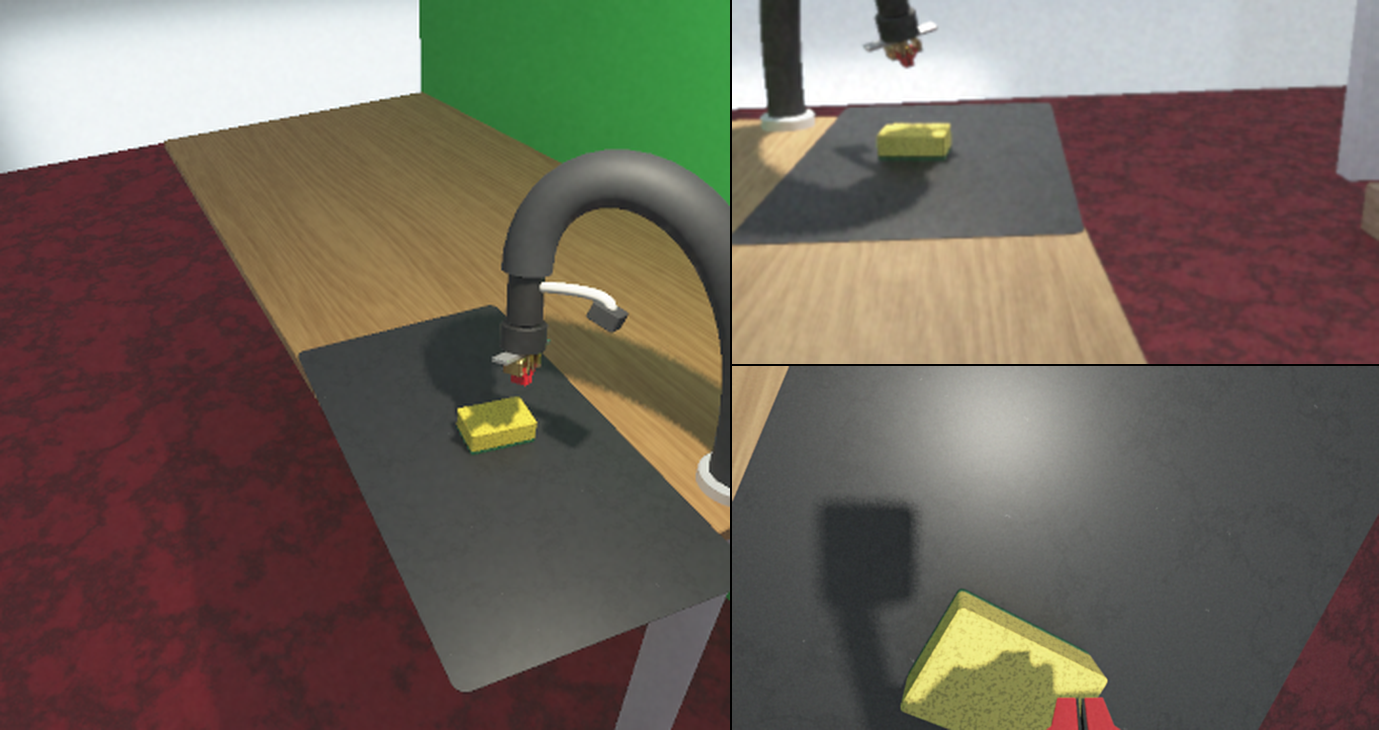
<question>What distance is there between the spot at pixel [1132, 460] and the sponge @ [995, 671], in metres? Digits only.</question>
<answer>0.154</answer>
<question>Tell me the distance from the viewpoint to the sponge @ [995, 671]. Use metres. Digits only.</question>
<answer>0.217</answer>
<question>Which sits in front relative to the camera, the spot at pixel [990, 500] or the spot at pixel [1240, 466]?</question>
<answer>spot at pixel [990, 500]</answer>
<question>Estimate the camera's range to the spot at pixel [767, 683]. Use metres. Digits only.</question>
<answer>0.227</answer>
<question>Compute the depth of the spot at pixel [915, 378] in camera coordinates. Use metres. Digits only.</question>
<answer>0.214</answer>
